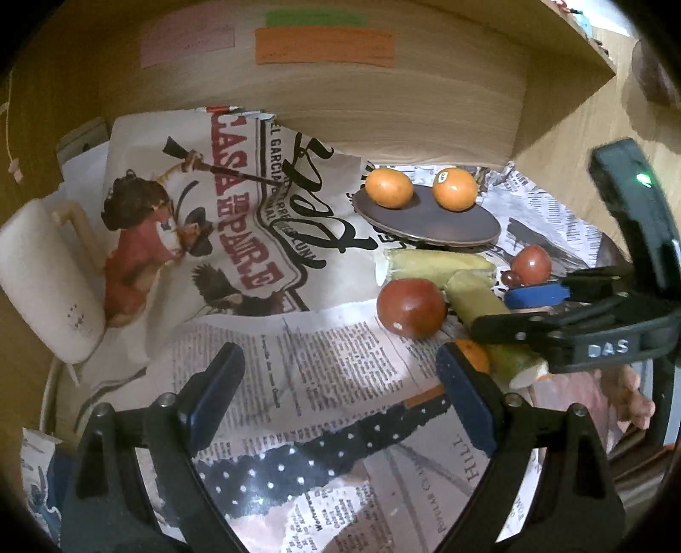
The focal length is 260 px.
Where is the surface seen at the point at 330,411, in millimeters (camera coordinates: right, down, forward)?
(-6, 79, 136)

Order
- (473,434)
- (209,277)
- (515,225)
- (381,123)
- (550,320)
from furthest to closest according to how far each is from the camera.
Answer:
(381,123), (515,225), (209,277), (550,320), (473,434)

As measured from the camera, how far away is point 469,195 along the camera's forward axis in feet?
1.039

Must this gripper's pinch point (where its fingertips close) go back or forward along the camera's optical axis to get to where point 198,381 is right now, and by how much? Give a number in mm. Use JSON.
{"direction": "back", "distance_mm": 54}

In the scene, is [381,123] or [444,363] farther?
[381,123]

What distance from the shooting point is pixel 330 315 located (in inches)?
8.13

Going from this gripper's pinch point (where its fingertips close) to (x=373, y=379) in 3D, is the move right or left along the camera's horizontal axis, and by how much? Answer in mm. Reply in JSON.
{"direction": "right", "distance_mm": 22}

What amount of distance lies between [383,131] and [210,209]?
0.296m

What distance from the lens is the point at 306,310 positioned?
0.208 m

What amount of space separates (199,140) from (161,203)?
7.7 centimetres

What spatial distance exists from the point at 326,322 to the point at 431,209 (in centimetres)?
24.5

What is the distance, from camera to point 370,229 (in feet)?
0.987

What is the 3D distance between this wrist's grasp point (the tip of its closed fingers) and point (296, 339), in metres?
0.062

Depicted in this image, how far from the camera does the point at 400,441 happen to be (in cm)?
12.3

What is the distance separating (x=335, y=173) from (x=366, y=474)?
0.354m

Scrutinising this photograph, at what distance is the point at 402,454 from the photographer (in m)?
0.117

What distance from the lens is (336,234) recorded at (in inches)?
11.30

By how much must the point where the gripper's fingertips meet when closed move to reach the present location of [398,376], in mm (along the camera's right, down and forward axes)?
(38, 33, 32)

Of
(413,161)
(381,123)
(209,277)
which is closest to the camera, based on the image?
(209,277)

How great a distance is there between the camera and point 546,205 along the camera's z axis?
1.271ft

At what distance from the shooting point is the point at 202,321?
0.180m

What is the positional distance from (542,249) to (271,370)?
287 millimetres

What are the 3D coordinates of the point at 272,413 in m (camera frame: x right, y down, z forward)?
(-0.039, 0.080, 0.131)

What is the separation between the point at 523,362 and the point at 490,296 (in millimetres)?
70

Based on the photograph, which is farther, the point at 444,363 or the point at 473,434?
the point at 444,363

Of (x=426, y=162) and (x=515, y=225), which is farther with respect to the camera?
(x=426, y=162)

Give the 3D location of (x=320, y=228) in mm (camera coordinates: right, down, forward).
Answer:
(-23, -51, 291)
